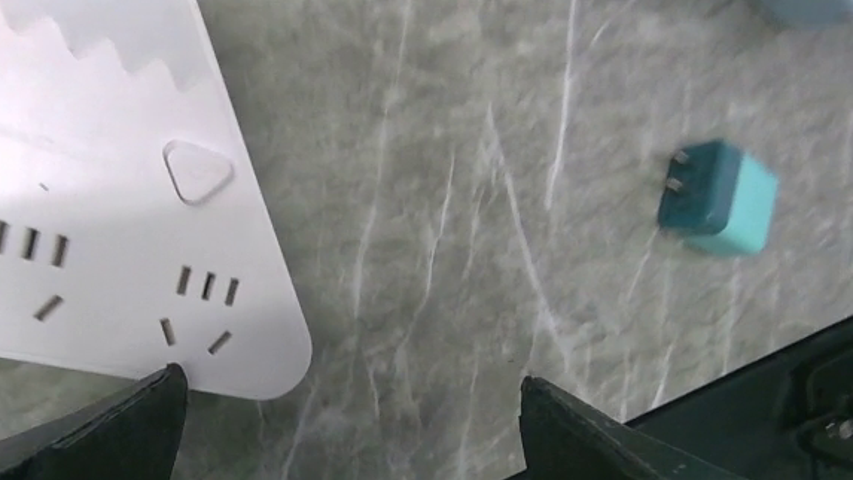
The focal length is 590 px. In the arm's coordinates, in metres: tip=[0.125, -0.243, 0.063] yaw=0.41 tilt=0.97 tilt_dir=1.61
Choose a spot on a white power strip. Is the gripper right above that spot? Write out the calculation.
White power strip: at (87, 230)
Going straight down, the gripper lands at: (317, 377)
Offset right in the image ≈ -0.061 m
Offset up in the image ≈ 0.038 m
Image right, in the arm's axes = (cos(yaw), sin(yaw)) = (cos(0.41), sin(0.41)) = (0.917, 0.399)
Image up, in the arm's axes = (-sin(yaw), cos(yaw)) = (-0.399, 0.917)
Move = offset right × image right + offset up × image up = -0.061 × (0.917, 0.399) + 0.038 × (-0.399, 0.917) = (-0.071, 0.011) m
Target = tip + move = (0.125, -0.243) + (-0.071, 0.011) = (0.054, -0.232) m
Distance to move = √((-0.071)² + 0.011²) = 0.072 m
Lined up (within 0.02 m)? 0.072 ≥ 0.02, so no
